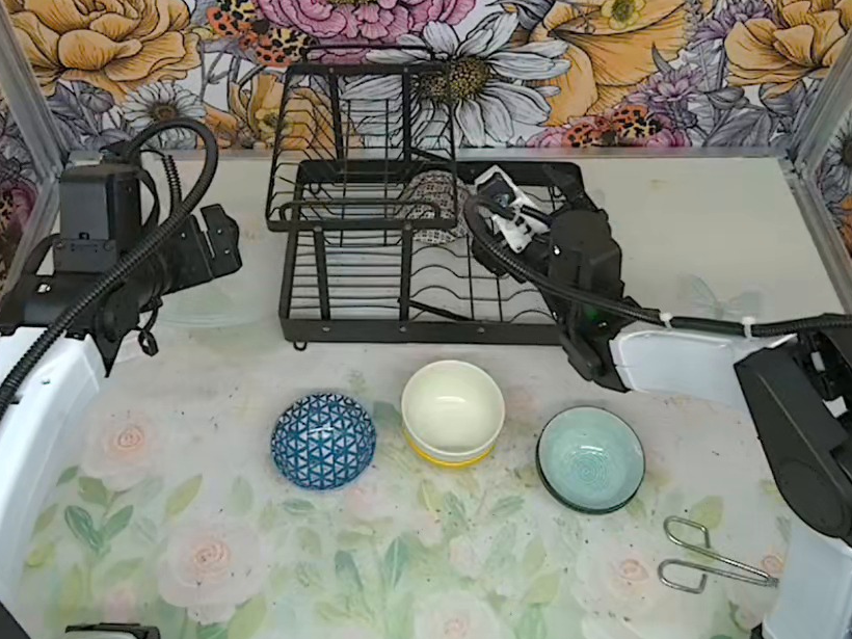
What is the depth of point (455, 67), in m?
1.157
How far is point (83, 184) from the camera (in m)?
0.598
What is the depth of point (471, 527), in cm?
87.1
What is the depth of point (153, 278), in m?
0.672
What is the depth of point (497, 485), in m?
0.904
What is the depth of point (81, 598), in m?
0.825
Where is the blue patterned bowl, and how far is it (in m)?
(323, 442), 0.922 m
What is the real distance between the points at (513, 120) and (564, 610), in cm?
70.5
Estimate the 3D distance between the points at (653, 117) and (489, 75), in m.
0.282
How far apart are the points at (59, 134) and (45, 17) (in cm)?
21.9
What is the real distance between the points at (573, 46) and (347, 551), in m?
0.737
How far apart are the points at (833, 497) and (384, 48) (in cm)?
81.6
